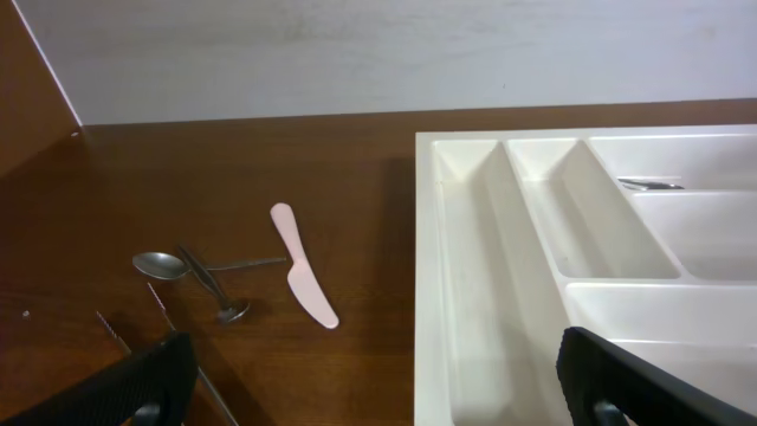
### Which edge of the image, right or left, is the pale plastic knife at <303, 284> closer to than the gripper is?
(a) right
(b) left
(b)

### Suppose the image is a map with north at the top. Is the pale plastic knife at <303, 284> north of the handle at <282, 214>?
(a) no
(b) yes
(a)

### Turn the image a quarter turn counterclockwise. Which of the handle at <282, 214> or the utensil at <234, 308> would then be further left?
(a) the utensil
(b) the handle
(b)

